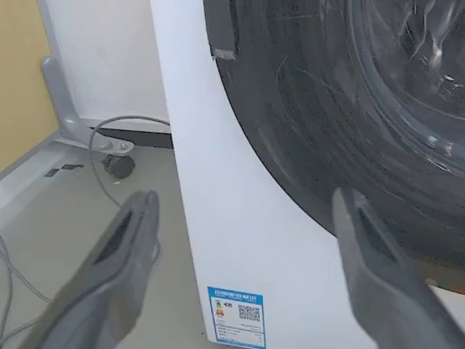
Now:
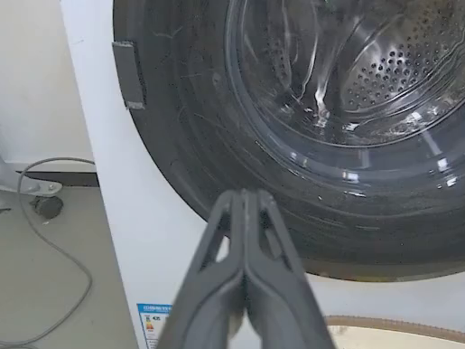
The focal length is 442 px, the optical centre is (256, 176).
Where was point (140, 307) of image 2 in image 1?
[210, 291]
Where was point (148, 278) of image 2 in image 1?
[221, 259]
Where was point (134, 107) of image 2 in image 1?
[223, 56]
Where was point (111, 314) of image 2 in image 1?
[179, 292]
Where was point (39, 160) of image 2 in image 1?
[113, 117]
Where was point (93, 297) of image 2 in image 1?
[160, 268]
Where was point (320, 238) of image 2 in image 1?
[445, 239]
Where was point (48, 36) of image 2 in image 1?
out of view
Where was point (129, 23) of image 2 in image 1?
out of view
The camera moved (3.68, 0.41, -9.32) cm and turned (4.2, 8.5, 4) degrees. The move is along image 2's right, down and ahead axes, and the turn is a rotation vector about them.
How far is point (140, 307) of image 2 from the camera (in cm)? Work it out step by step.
In image 1: (210, 291)
Lens distortion: small
Without the rotation = (210, 291) rotated by (-4.2, -8.5, -4) degrees = (150, 335)
Disparity in y = 335 - 307 = 28 px
Pixels from centre = 335 - 176 = 159 px
Depth = (focal length × move down - pixels from centre × move ahead) / disparity = (442 × 0.41 - 159 × (-9.32)) / 28 = (181.22 - (-1481.88)) / 28 = 1663.1 / 28 = 59.4 cm
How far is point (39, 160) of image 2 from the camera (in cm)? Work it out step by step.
In image 1: (113, 117)
Lens distortion: small
Without the rotation = (113, 117) rotated by (-4.2, -8.5, -4) degrees = (35, 160)
Disparity in x = 35 - 39 = -4 px, too small to triangulate
Depth by eye ≈ 113.0 cm
